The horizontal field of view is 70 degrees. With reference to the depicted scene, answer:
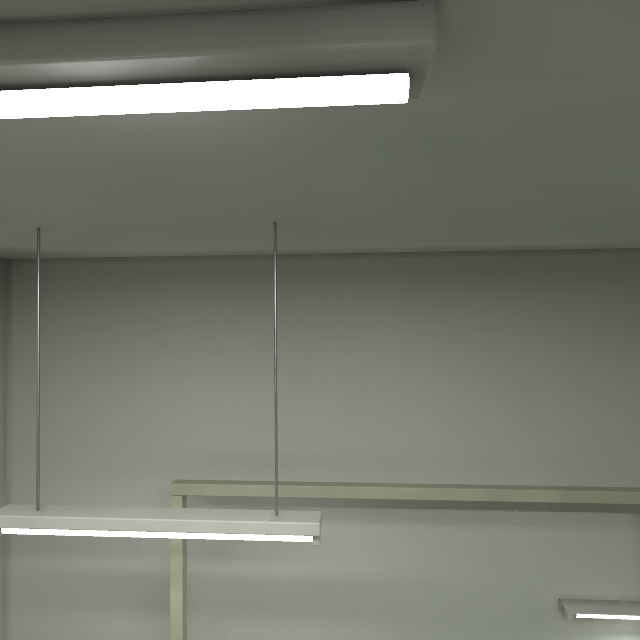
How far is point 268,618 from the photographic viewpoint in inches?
69.12

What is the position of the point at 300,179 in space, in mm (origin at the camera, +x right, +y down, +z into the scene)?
(-38, -271, 875)

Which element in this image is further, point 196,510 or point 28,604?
point 28,604

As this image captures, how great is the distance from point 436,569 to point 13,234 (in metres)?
1.849

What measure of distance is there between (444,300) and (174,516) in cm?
116.8

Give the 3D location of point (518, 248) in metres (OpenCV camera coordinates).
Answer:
(0.732, -0.264, 1.675)

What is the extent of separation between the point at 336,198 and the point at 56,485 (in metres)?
1.651

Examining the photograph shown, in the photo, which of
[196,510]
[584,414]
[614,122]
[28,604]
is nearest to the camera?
[614,122]

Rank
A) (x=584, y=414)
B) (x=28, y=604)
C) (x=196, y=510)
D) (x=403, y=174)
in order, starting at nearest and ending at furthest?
1. (x=403, y=174)
2. (x=196, y=510)
3. (x=584, y=414)
4. (x=28, y=604)

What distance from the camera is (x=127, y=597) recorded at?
5.889 ft

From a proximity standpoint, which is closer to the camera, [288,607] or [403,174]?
[403,174]

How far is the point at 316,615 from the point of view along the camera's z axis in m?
1.743

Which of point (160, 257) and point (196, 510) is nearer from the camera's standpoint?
point (196, 510)

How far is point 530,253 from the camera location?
1.708m

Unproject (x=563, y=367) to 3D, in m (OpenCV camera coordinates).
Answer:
(0.907, 0.177, 1.694)

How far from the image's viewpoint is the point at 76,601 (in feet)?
5.934

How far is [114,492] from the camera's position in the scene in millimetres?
1804

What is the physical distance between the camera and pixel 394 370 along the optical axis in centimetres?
173.6

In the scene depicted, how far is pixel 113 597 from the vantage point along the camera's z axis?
1799mm

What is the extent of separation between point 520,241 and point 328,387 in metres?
0.860

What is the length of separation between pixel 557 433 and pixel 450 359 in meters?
0.477

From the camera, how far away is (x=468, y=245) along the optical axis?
1.606 m
